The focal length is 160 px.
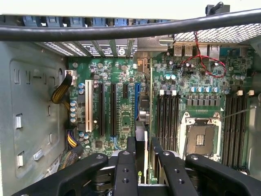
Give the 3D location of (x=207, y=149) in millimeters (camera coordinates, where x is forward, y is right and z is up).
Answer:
(290, 141, -91)

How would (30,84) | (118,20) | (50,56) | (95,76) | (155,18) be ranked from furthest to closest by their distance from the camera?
(95,76) → (50,56) → (30,84) → (118,20) → (155,18)

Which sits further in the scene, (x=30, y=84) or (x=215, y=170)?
(x=30, y=84)

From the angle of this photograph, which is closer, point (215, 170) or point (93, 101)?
point (215, 170)

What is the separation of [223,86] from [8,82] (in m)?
0.306

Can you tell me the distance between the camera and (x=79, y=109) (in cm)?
27.5

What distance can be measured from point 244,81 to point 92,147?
11.70 inches

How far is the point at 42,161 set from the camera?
20.1cm

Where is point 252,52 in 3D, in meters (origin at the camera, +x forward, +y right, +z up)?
(0.279, 0.215, 0.083)

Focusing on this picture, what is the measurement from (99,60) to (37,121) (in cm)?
13.8

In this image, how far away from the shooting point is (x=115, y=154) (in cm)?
11.8

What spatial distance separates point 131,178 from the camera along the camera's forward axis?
8.0 cm

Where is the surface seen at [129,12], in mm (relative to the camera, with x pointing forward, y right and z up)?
(119, 0, 65)

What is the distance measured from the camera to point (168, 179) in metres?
0.080

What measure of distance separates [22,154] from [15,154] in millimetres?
12

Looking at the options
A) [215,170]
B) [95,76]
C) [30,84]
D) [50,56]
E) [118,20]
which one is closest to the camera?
[215,170]

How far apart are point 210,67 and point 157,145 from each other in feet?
0.687

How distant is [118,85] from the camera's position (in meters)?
0.276

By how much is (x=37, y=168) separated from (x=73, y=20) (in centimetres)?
16.8

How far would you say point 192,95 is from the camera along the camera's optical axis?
281 mm

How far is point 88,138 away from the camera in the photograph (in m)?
0.280

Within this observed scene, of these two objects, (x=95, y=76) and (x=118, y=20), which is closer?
(x=118, y=20)

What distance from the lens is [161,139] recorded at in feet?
0.933
